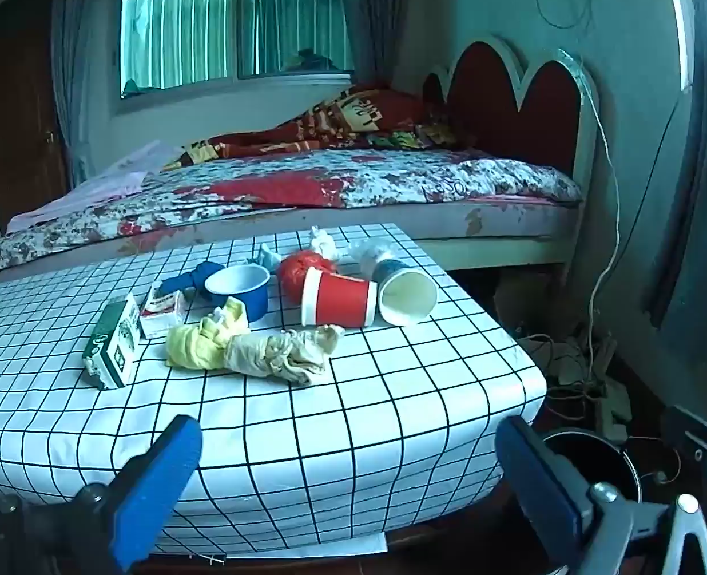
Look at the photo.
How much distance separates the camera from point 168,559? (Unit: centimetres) 38.4
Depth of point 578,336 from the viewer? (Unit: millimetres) 1021
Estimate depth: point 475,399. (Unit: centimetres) 30.3
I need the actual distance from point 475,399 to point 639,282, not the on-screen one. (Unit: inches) 35.0
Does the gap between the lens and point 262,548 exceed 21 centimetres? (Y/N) Y
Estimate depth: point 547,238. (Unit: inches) 38.5
